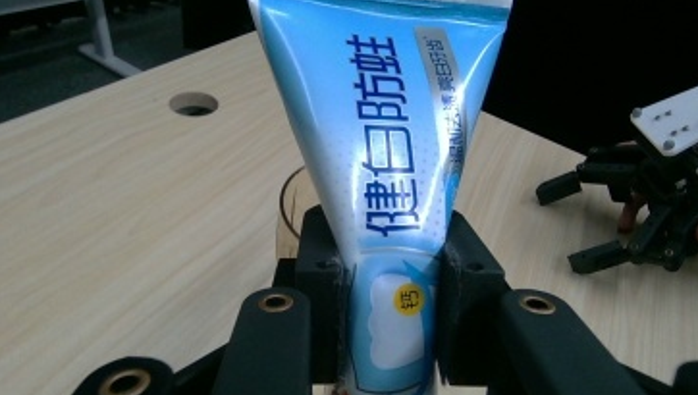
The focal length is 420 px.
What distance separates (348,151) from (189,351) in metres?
0.21

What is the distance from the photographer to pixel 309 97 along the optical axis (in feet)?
0.27

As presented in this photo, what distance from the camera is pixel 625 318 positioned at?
1.096 feet

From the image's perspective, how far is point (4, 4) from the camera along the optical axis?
4.599 ft

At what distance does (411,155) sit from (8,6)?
6.180 feet

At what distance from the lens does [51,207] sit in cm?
30.5

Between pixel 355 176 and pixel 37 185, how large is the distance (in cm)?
33.7

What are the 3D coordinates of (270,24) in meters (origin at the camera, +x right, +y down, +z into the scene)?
(-0.016, -0.035, 0.084)

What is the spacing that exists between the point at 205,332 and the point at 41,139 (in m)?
0.24

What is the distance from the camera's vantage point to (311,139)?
0.08 m

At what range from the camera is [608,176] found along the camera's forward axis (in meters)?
0.38

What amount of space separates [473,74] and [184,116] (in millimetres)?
384

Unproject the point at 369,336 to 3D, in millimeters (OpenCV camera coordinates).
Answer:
(4, 27, 82)

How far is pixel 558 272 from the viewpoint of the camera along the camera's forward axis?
360mm

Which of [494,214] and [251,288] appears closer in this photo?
[251,288]

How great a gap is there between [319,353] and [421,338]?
21mm

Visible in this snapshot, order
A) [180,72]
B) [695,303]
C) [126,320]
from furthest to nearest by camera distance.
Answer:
[180,72]
[695,303]
[126,320]

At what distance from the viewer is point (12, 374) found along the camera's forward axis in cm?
21.8

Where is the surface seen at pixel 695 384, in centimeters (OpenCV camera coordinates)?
(4.7, 2.6, 5.7)

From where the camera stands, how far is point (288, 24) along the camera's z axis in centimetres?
8.4

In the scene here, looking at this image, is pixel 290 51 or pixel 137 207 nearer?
pixel 290 51

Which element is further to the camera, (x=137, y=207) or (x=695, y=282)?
(x=695, y=282)

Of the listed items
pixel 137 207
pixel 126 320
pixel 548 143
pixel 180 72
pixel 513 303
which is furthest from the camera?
pixel 548 143
